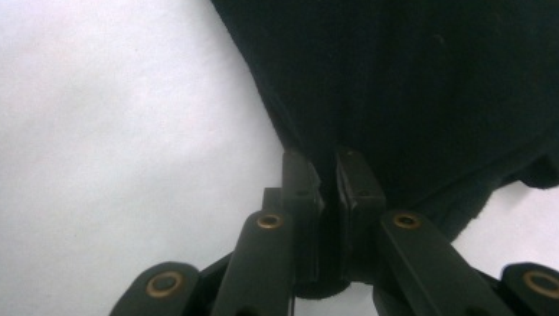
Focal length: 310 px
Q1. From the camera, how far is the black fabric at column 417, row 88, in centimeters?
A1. 14.8 centimeters

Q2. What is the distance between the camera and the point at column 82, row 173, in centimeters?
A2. 12.1 centimeters

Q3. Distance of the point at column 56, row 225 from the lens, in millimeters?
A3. 118 millimeters

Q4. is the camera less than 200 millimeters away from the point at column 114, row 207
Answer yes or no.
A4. yes

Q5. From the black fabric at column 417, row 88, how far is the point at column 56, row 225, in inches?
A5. 6.4 inches

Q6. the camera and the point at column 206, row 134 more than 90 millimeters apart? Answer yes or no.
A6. yes

